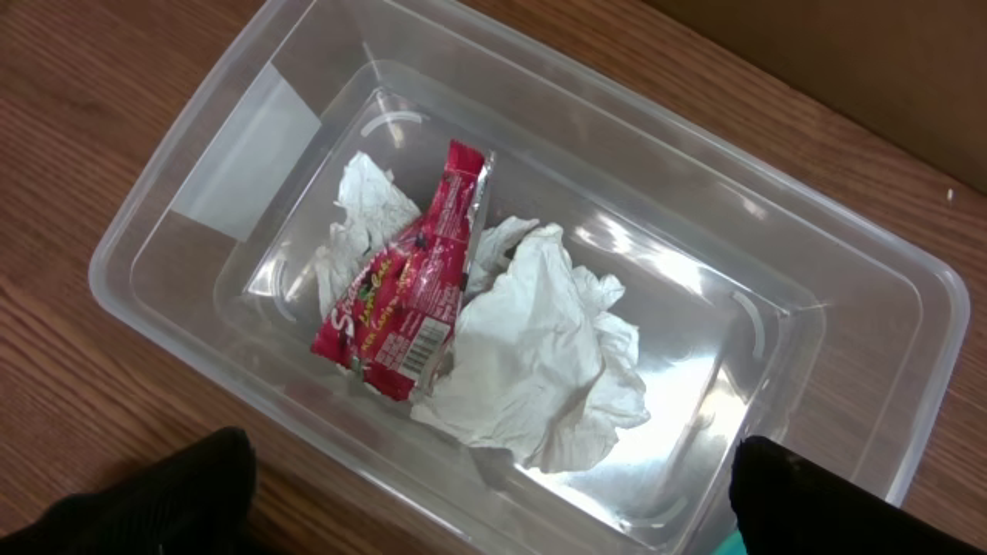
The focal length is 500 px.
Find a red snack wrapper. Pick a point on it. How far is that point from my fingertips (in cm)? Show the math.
Where the fingertips would meet: pixel (489, 456), depth ≈ 9.5 cm
Red snack wrapper: pixel (386, 333), depth ≈ 26.4 cm
Forward = object depth - fingertip depth = 26.4 - 9.5 = 16.9 cm
Right of the fingertips ≈ -5.6 cm
Down from the fingertips ≈ -0.5 cm
Total distance = √(forward² + right² + down²) = √(16.9² + (-5.6)² + (-0.5)²) = 17.8 cm
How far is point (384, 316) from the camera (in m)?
0.266
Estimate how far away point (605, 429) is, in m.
0.265
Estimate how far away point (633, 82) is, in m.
0.324
